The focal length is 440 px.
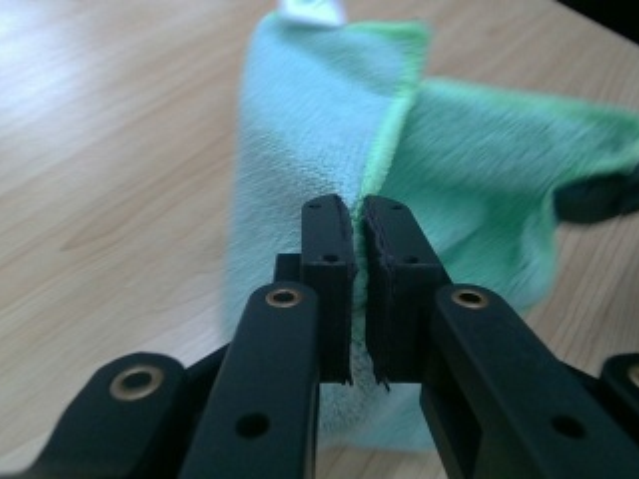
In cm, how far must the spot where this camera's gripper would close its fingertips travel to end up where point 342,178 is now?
3.2

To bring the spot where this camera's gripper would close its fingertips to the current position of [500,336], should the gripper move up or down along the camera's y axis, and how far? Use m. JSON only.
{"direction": "down", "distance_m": 0.020}

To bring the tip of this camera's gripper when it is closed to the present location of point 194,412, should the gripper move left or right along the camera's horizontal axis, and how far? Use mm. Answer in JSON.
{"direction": "left", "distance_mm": 25}

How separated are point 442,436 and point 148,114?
25.1 cm

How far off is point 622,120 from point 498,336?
12.7cm

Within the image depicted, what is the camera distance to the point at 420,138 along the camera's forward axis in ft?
0.53

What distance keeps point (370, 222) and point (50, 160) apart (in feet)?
0.68

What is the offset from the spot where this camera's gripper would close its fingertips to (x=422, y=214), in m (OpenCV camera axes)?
(0.034, -0.005, 0.061)

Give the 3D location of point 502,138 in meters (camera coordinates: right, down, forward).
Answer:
(0.067, -0.037, 0.157)

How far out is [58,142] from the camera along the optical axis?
242 mm

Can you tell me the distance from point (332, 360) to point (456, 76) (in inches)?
11.89

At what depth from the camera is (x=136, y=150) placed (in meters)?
0.25

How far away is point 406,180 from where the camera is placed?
0.17m

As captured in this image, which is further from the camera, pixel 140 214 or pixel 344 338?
pixel 140 214

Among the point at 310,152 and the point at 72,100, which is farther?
the point at 72,100

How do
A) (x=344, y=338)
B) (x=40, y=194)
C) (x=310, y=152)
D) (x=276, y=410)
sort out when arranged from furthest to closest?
(x=40, y=194) > (x=310, y=152) > (x=344, y=338) > (x=276, y=410)

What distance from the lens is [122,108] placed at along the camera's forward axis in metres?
0.26

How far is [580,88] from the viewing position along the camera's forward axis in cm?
34.7

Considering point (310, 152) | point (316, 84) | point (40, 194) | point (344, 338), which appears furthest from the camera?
point (40, 194)

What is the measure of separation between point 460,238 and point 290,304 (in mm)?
111

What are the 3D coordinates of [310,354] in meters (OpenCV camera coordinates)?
(-0.001, 0.017, 0.064)

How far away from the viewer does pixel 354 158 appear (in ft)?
0.46

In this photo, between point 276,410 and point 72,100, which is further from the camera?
point 72,100

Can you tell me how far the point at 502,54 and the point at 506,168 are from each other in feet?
0.81

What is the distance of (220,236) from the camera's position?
22.6 cm

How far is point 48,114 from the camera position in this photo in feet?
0.83

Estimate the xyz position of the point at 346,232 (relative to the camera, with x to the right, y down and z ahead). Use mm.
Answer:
(6, -2, 96)
